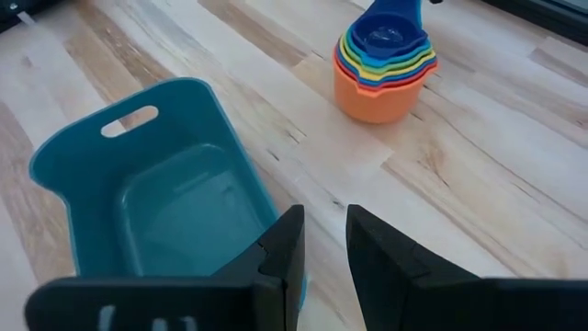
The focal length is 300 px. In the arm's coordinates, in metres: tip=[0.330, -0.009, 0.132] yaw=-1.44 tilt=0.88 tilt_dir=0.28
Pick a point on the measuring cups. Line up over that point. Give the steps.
Measuring cups: at (384, 69)
Going straight down, the gripper lands at: (341, 279)
Gap right in the image ≈ 0.046 m
Gap up in the image ≈ 0.144 m
Image right, in the arm's axes = (cos(yaw), sin(yaw)) = (cos(-1.44), sin(-1.44)) = (0.130, -0.991)
Image up, in the arm's axes = (-sin(yaw), cos(yaw)) = (0.991, 0.130)
Move = gap right * image right + gap up * image up = 0.046 * (0.130, -0.991) + 0.144 * (0.991, 0.130) = (0.149, -0.027) m
Target = tip + move = (0.330, -0.009) + (0.149, -0.027) = (0.479, -0.036) m
Length of the move = sqrt(0.149^2 + (-0.027)^2) = 0.151 m
Lined up already (within 0.02 m)? 0.151 >= 0.02, so no
